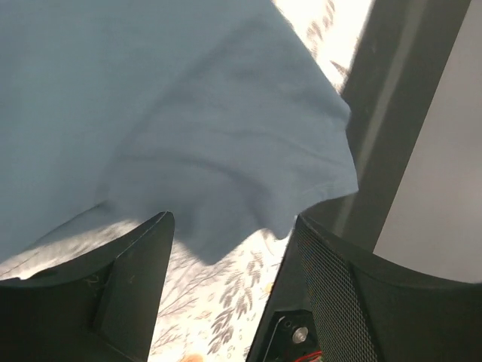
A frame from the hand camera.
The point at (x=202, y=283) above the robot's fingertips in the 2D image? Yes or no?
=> No.
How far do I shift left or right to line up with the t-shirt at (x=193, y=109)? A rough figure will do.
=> Roughly 1 in to the left for the t-shirt at (x=193, y=109).
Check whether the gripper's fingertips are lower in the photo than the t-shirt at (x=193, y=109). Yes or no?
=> Yes.
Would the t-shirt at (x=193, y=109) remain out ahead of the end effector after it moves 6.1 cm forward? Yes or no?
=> yes
